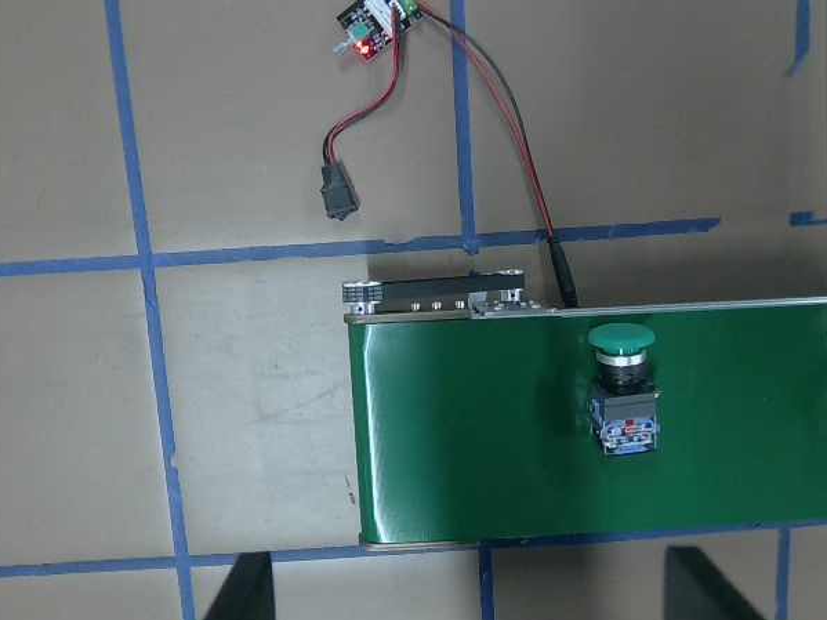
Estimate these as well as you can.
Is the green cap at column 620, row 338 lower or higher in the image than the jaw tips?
higher
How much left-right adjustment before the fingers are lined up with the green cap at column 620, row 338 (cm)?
right by 11.1 cm
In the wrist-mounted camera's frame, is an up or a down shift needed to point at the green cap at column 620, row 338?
up
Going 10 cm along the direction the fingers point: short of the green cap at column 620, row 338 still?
yes
